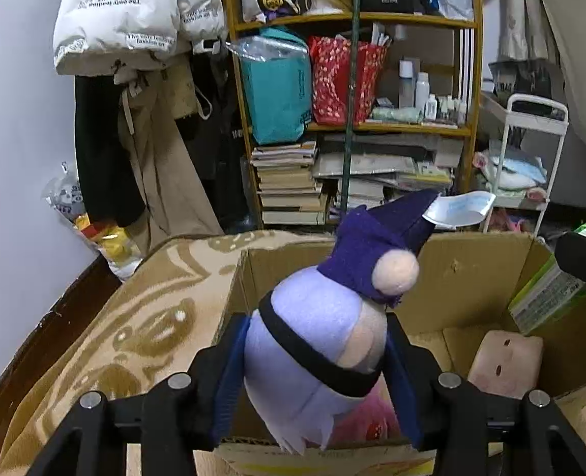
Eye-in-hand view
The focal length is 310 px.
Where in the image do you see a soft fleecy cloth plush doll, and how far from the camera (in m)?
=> <318, 340>, 0.087 m
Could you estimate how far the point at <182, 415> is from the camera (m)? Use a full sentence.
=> The point at <182, 415> has a depth from the camera of 0.065 m.
